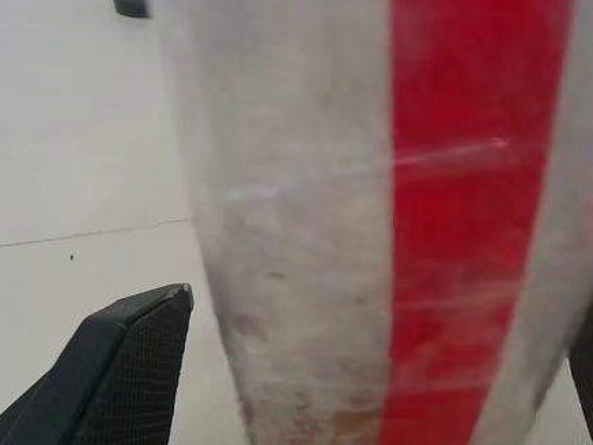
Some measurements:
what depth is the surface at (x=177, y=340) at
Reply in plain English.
9.3 centimeters, roughly.
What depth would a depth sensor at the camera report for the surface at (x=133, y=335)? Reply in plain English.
Estimated at 7.6 centimeters.
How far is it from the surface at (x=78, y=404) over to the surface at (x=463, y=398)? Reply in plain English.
Estimated: 4.5 centimeters.
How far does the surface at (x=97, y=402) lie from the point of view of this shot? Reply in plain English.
The surface at (x=97, y=402) sits about 6.4 centimeters away.
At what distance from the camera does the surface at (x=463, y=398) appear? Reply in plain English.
Around 6.4 centimeters.
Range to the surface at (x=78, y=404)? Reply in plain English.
The camera is 6.2 centimeters from the surface at (x=78, y=404).
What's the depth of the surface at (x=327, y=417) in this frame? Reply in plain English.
The surface at (x=327, y=417) sits about 6.5 centimeters away.
